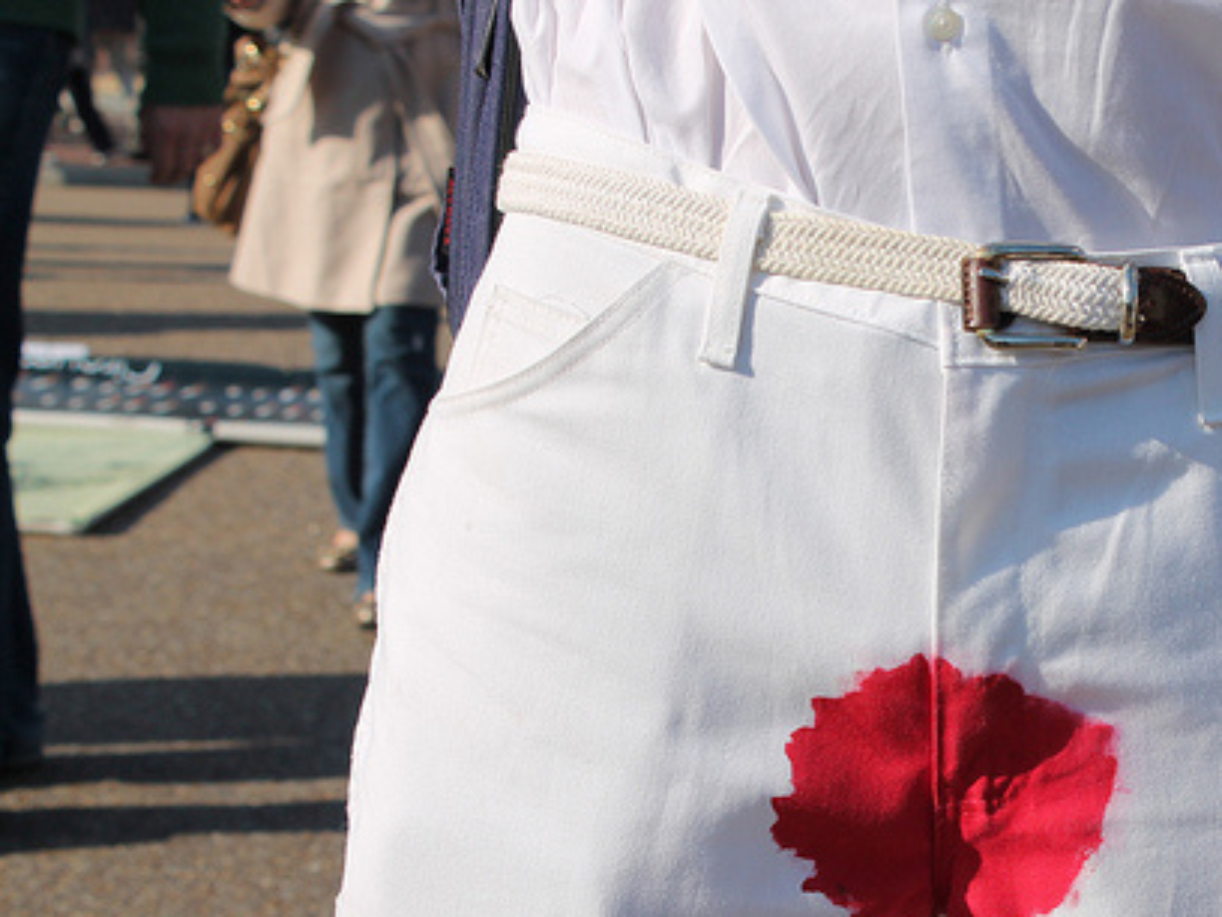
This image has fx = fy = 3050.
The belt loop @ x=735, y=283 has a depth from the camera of 1.15 m.
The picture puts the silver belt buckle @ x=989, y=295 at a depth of 1.14 m.
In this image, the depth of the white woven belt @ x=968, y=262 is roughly 1.14 m.
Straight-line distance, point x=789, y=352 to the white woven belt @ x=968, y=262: 0.08 m.
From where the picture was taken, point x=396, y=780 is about 1.18 m away.
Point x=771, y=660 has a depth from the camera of 1.15 m.
